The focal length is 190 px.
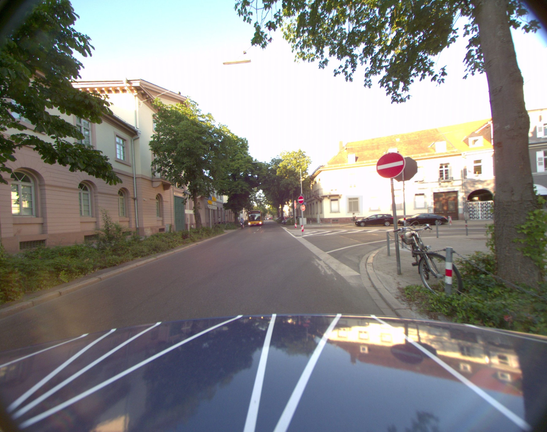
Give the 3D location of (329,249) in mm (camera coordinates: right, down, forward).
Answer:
(2593, 1468, 9104)

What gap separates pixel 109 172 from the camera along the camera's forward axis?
237 inches

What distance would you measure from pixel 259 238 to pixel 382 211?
20.3 metres

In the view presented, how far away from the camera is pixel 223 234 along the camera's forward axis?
20384 mm

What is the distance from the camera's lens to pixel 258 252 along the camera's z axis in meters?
8.91

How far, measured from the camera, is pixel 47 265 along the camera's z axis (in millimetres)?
5417

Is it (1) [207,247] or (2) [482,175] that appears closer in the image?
(1) [207,247]

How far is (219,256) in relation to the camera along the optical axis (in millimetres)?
8591

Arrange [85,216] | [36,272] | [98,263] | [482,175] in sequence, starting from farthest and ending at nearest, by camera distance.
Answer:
[482,175] → [85,216] → [98,263] → [36,272]

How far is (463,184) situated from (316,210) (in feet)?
64.1

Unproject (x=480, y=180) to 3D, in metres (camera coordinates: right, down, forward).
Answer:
(24.68, -4.47, 23.03)

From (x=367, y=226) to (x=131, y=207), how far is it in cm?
2526

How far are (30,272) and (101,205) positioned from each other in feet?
36.7

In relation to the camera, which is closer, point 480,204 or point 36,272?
point 36,272

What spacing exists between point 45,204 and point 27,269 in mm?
8642

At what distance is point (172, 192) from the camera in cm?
2230

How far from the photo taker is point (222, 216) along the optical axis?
156 ft

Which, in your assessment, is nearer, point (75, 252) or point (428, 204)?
point (75, 252)

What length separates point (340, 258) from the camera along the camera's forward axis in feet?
23.4

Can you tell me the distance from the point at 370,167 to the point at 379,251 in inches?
889

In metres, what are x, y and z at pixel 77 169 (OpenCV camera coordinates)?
(-5.27, -1.29, 5.13)

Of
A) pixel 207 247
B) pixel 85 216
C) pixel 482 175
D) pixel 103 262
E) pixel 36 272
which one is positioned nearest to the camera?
pixel 36 272

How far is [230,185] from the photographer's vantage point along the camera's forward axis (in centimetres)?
3035
